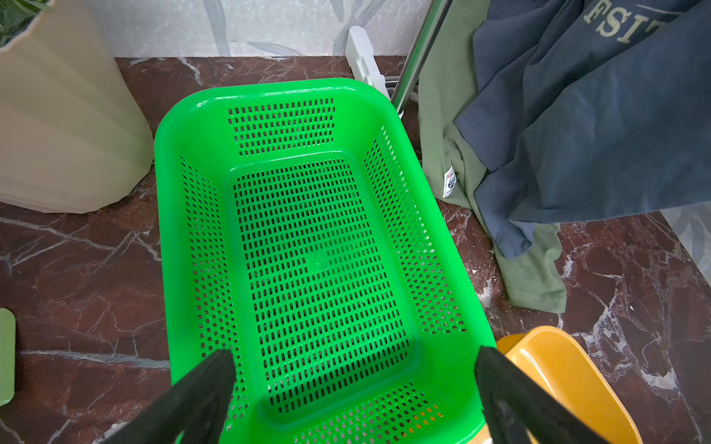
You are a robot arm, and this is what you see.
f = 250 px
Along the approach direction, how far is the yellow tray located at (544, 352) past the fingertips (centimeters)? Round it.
15 centimeters.
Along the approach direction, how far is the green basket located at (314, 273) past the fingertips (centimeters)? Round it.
19 centimeters.
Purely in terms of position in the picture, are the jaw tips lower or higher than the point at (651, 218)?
Lower.
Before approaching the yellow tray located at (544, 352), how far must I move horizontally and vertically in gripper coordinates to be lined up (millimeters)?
243 millimeters right, 195 millimeters down.
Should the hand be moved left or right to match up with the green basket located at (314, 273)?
Left.
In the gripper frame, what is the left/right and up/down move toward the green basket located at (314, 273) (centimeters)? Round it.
5 centimeters left, 11 centimeters down.
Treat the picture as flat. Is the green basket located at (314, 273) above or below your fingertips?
Above.
